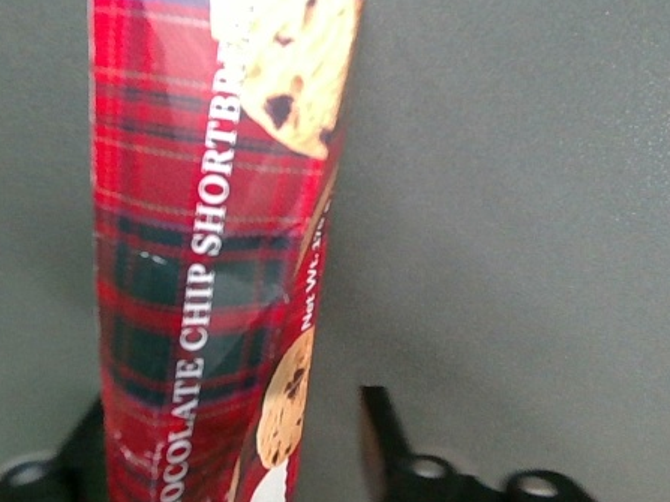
I'm wondering how far the spot at (508, 251) is from the box at (218, 149).
Options: 126 millimetres | 30 millimetres | 62 millimetres | 15 millimetres
Answer: 126 millimetres
I'm wondering how far the spot at (384, 98) is from the spot at (8, 107).
Options: 190 millimetres | 109 millimetres | 62 millimetres | 331 millimetres
Answer: 109 millimetres
I'm wondering how far the spot at (11, 444) is from the spot at (529, 418).
Options: 391 millimetres | 179 millimetres | 82 millimetres
Answer: 179 millimetres
